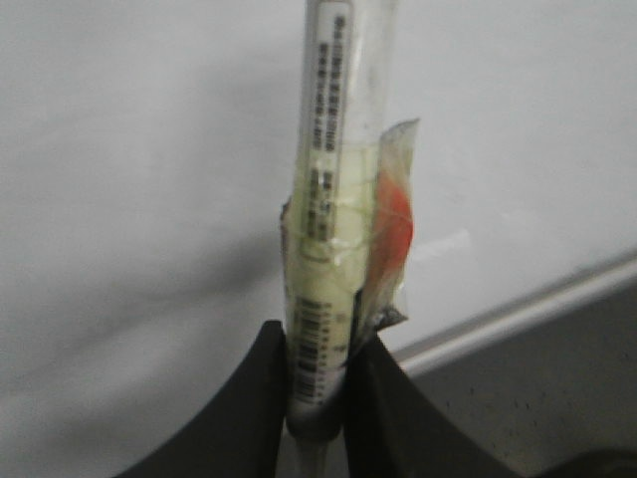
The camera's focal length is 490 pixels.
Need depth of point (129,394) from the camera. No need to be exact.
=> Approximately 20 centimeters
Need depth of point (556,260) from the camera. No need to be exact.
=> Approximately 22 centimeters
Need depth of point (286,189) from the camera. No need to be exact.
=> Approximately 17 centimeters
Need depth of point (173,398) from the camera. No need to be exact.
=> Approximately 20 centimeters
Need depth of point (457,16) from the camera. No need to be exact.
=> Approximately 16 centimeters
